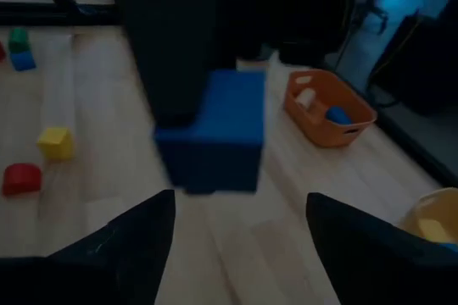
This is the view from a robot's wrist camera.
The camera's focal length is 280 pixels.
Query: After the gripper moves 48 cm in its pointing direction, are the fingertips beyond the point level with the small yellow cube at 56,143? (yes/no)
Result: yes
Query: Compared with the red block at 22,179, which side is the large blue cube at 210,149 on in the image, left or right?
Result: right
Query: For the large blue cube at 210,149, the stationary target, which direction must the small yellow cube at 56,143 be moved horizontally in the image?
Result: right
Query: If the robot picked up the red block at 22,179 and carried it to the large blue cube at 210,149, would that object end up farther from the camera or closer to it than where it started?
Result: closer
